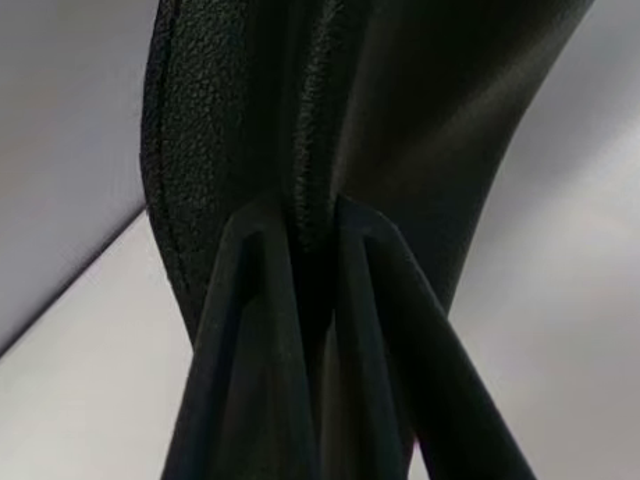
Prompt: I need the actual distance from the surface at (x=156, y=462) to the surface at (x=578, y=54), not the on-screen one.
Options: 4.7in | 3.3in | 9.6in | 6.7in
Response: 6.7in

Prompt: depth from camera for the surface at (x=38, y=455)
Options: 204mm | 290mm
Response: 290mm

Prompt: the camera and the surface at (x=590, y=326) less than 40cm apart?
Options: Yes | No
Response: Yes

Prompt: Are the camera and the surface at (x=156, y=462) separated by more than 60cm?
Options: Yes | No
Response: No

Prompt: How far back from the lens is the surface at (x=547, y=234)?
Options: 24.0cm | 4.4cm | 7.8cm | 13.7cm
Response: 24.0cm

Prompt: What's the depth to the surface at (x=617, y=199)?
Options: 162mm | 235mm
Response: 235mm

